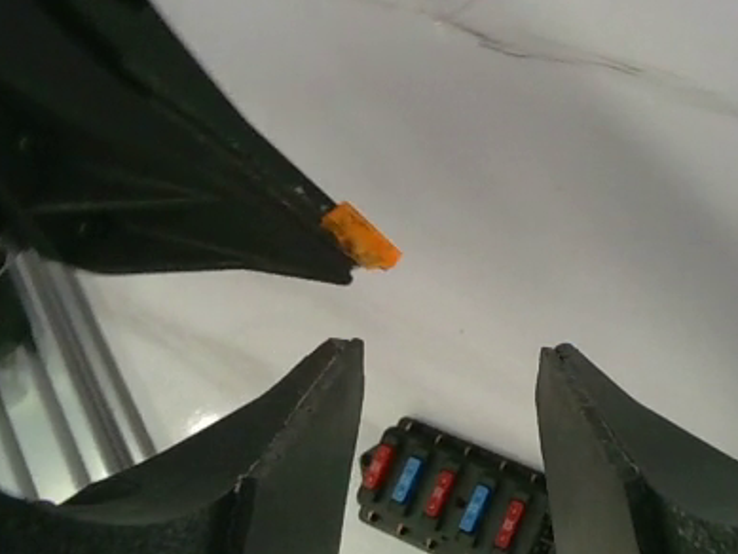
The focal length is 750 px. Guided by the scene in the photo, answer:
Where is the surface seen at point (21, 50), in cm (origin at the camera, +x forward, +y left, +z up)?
(15.9, 7.0, 4.6)

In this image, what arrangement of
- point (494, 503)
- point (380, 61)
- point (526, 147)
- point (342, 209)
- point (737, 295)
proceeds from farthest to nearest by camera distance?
point (380, 61) > point (526, 147) > point (737, 295) > point (494, 503) > point (342, 209)

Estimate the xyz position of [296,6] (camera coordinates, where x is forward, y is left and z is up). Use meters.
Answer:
(0.488, 0.046, 0.175)

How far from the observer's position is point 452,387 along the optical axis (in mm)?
363

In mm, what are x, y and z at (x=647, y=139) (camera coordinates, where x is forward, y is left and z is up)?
(374, -146, 72)

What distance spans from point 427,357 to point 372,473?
71 mm

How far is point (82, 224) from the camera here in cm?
20.5

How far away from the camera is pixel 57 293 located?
46.8cm

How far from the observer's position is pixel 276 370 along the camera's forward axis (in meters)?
0.40

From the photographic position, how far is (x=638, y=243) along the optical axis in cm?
35.7

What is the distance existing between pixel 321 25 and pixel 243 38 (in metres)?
0.05

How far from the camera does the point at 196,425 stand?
0.40 meters

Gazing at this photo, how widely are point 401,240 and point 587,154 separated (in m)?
0.11

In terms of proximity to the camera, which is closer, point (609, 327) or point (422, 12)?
point (609, 327)

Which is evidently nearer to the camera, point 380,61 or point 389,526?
point 389,526

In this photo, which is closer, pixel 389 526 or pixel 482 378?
pixel 389 526

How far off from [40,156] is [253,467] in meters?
0.14

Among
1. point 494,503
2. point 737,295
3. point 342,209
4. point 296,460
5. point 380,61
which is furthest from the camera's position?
point 380,61

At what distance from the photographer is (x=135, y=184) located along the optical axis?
18.8 cm

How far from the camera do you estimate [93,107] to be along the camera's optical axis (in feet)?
0.54

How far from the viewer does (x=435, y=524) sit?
312mm

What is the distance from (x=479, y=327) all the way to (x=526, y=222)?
0.198ft

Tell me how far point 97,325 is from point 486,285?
22.7 centimetres
